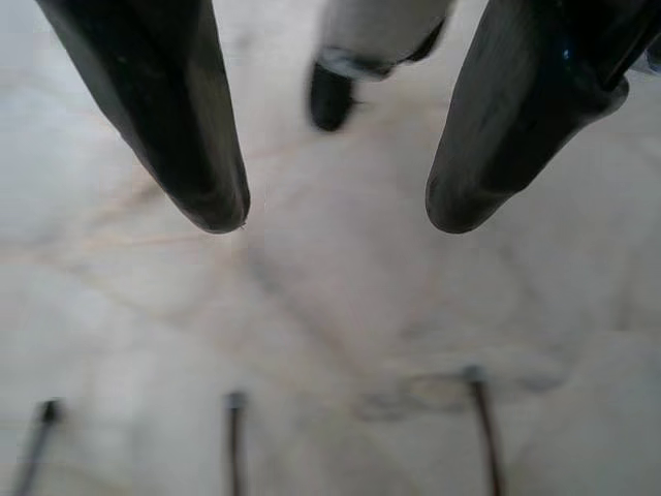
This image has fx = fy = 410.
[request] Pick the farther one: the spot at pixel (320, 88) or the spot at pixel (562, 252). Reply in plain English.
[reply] When the spot at pixel (320, 88) and the spot at pixel (562, 252) are compared by camera distance, the farther is the spot at pixel (562, 252).
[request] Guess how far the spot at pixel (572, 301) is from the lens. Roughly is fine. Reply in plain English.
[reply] From the lens, the spot at pixel (572, 301) is about 78 centimeters away.
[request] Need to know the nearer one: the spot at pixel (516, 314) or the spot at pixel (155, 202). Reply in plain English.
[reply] Out of the spot at pixel (516, 314) and the spot at pixel (155, 202), closest to the camera is the spot at pixel (155, 202).
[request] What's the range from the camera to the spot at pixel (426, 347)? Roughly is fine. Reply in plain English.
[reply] In this image, the depth of the spot at pixel (426, 347) is roughly 74 centimeters.
